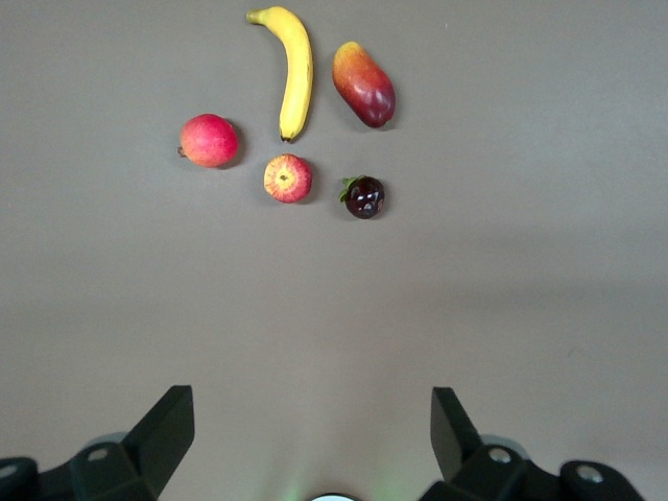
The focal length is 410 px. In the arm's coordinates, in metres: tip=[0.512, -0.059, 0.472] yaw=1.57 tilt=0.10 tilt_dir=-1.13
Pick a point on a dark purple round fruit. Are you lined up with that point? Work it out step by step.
Dark purple round fruit: pixel (362, 195)
Going straight down, the gripper lands at: (358, 254)
Offset right in the image ≈ 0.009 m
Offset up in the image ≈ 0.091 m
Image right, in the arm's axes = (cos(yaw), sin(yaw)) = (cos(1.57), sin(1.57)) = (0.001, 1.000)
Image up, in the arm's axes = (-sin(yaw), cos(yaw)) = (-1.000, 0.001)
Move = offset right × image right + offset up × image up = 0.009 × (0.001, 1.000) + 0.091 × (-1.000, 0.001) = (-0.091, 0.009) m
Goal = tip + move = (0.512, -0.059) + (-0.091, 0.009) = (0.421, -0.050) m
Length of the move = √((-0.091)² + 0.009²) = 0.091 m
Lined up (within 0.02 m)? 0.091 ≥ 0.02, so no
